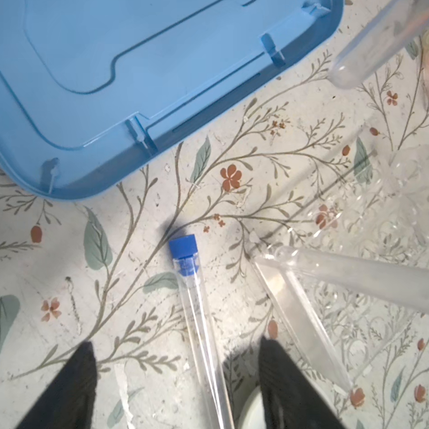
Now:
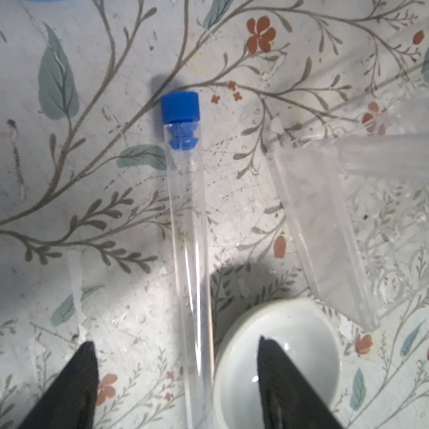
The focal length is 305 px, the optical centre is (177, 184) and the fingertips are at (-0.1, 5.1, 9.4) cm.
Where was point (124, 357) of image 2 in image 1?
out of view
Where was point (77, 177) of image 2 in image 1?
[116, 307]
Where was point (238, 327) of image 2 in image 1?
[251, 402]
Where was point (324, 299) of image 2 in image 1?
[314, 367]
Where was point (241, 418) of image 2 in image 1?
out of view
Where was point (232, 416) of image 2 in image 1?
out of view
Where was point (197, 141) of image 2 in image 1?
[197, 266]
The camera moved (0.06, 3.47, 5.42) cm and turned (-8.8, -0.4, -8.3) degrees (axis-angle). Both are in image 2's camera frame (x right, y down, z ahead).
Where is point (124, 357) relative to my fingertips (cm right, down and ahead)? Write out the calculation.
Match in image 1: out of view, so can't triangulate
Estimated depth ≈ 13.5 cm
Right of the camera ≈ -2.3 cm
Down from the camera ≈ 7.2 cm
From the fingertips = (right, down, depth) - fingertips = (-2.3, 7.2, 13.5) - (-0.1, 5.1, 9.4) = (-2.2, 2.1, 4.1) cm
Would the fingertips close on that exact spot? no
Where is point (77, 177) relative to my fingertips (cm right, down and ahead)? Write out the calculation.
Match in image 1: (116, 307)
Lens distortion: small, but non-square pixels can throw off triangulation
Estimated depth ≈ 12.3 cm
Right of the camera = (x - centre x) * depth / focal length = (77 - 177) * 12.3 / 305 = -4.0 cm
Down from the camera = (y - centre y) * depth / focal length = (177 - 184) * 12.3 / 305 = -0.3 cm
From the fingertips = (right, down, depth) - fingertips = (-4.0, -0.3, 12.3) - (-0.1, 5.1, 9.4) = (-3.9, -5.4, 2.9) cm
Would the fingertips close on that exact spot? no
